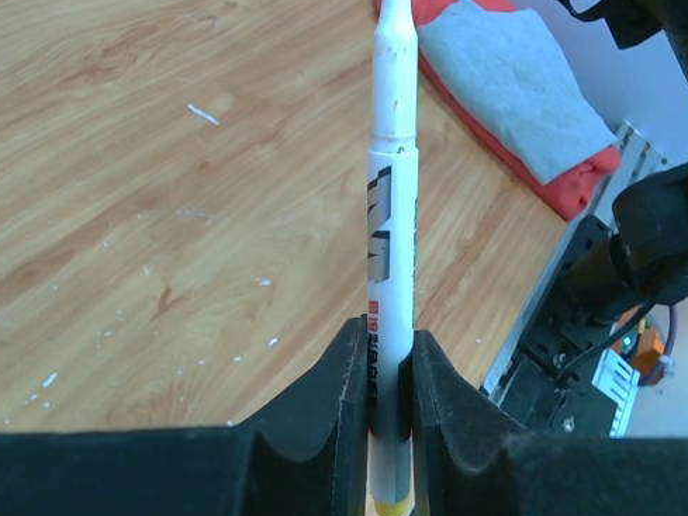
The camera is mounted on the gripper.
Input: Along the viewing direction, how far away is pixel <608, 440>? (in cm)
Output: 3.2 centimeters
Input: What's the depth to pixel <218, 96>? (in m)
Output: 0.443 meters
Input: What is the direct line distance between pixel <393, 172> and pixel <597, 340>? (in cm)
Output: 42.3 centimeters
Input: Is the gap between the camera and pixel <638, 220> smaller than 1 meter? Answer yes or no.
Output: yes
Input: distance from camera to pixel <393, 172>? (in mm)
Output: 104 millimeters
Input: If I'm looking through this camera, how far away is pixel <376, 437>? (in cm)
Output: 12.4 centimeters
